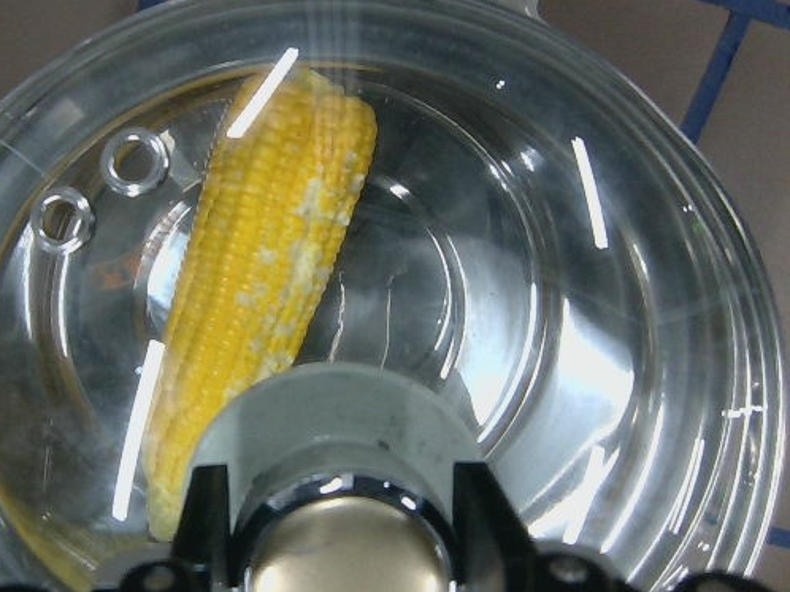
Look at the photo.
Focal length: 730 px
Where's the knob near (338, 575) relative to you, gripper frame, all three ways?
Answer:
left 0.2 centimetres, down 0.2 centimetres, back 2.3 centimetres
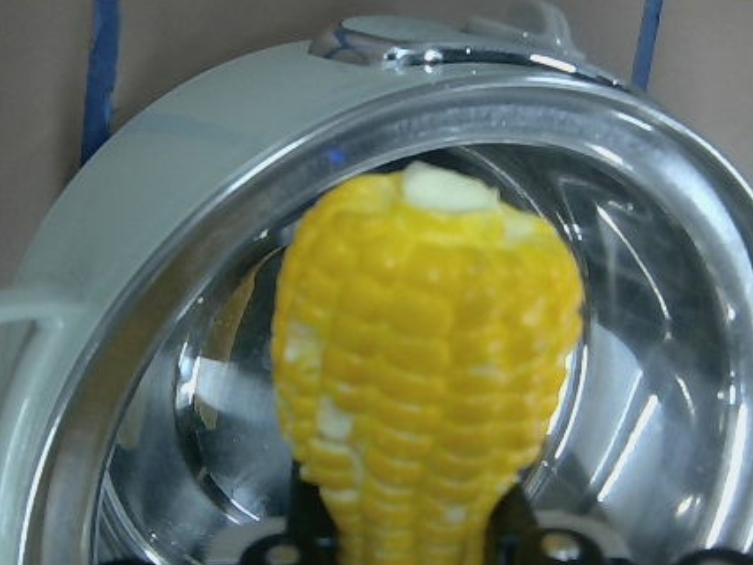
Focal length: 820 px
Where's the pot near (142, 295) relative to you, gripper frame, all three ways?
(a) left 5.3 centimetres, up 3.3 centimetres, forward 2.0 centimetres (b) right 5.3 centimetres, up 3.3 centimetres, forward 2.0 centimetres (c) left 5.3 centimetres, down 3.3 centimetres, forward 2.0 centimetres (d) right 5.3 centimetres, down 3.3 centimetres, forward 2.0 centimetres
Answer:
a
